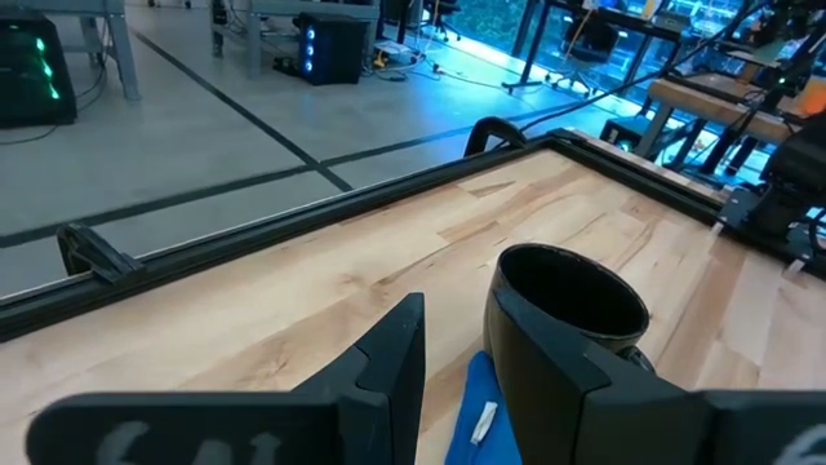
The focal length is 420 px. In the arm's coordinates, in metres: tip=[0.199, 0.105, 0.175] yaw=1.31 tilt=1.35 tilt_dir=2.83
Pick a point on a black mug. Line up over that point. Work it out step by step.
Black mug: at (572, 288)
Spot straight below the gripper: below the image
Offset right in the image ≈ 0.152 m
Offset up in the image ≈ 0.188 m
Image right, in the arm's axes = (cos(yaw), sin(yaw)) = (cos(1.31), sin(1.31)) = (0.258, 0.966)
Image up, in the arm's axes = (-sin(yaw), cos(yaw)) = (-0.966, 0.258)
Move = offset right * image right + offset up * image up = 0.152 * (0.258, 0.966) + 0.188 * (-0.966, 0.258) = (-0.142, 0.195) m
Target = tip + move = (0.199, 0.105) + (-0.142, 0.195) = (0.057, 0.300) m
Length of the move = sqrt((-0.142)^2 + 0.195^2) = 0.241 m
Lined up before the move (within 0.02 m)? 0.241 >= 0.02, so no
